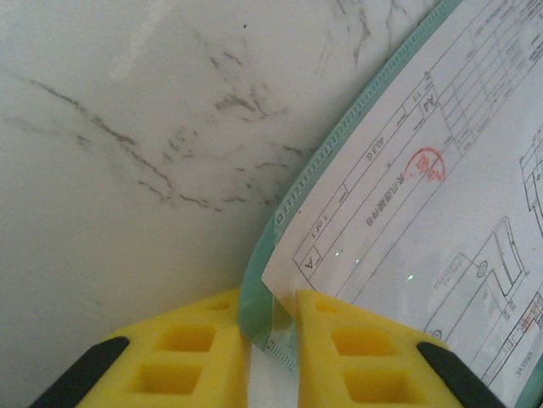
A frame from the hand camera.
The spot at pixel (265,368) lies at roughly 10 cm from the camera.
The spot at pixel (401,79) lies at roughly 10 cm from the camera.
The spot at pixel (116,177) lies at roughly 7 cm from the camera.
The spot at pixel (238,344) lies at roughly 7 cm from the camera.
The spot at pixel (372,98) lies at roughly 10 cm from the camera.
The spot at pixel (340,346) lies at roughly 7 cm from the camera.
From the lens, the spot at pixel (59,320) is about 7 cm away.
